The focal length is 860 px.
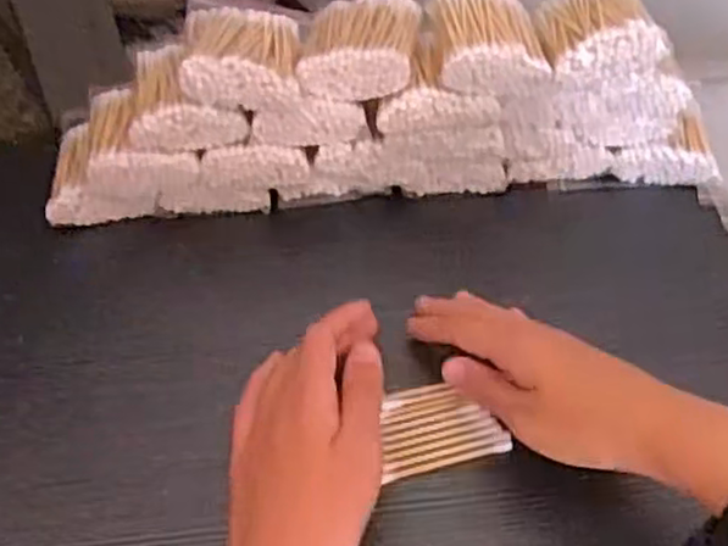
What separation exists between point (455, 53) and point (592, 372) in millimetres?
185

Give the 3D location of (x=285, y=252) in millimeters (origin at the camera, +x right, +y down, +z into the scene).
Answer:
(-51, -14, 568)

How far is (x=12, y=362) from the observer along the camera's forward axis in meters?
0.487

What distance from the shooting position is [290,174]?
50.5 cm

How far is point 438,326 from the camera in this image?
0.441m

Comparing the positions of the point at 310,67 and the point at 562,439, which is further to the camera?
the point at 310,67

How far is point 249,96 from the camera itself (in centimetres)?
47.3

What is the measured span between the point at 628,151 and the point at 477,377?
0.207m

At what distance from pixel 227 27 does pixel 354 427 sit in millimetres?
249

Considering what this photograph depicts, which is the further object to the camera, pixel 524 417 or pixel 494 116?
pixel 494 116

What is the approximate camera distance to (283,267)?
567mm

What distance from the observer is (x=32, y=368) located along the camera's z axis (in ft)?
1.619

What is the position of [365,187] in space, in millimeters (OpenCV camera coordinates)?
(1, -54, 535)

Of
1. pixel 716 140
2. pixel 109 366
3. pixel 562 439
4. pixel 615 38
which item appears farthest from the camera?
pixel 716 140

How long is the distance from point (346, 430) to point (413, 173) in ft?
0.626

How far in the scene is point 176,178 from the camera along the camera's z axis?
50.2cm

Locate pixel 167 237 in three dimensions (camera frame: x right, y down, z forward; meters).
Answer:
(-0.123, -0.023, 0.546)

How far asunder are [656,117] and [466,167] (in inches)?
4.67

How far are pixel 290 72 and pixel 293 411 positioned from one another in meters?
0.196

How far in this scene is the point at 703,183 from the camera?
52.8 centimetres

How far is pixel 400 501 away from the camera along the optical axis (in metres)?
0.403

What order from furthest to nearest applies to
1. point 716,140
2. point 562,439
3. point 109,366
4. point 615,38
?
point 716,140 > point 109,366 > point 615,38 > point 562,439

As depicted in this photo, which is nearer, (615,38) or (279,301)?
(615,38)
